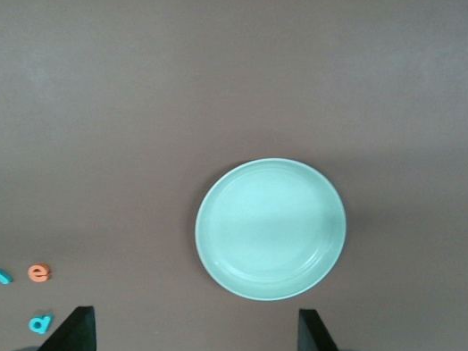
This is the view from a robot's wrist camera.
1. How far do I need to slide sideways to line up with the blue plate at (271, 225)? A rough figure will do. Write numbers in words.
Right: three inches.
2. What's the range from the camera to the blue plate? A rough figure will do. Write numbers in words.
Nineteen inches.
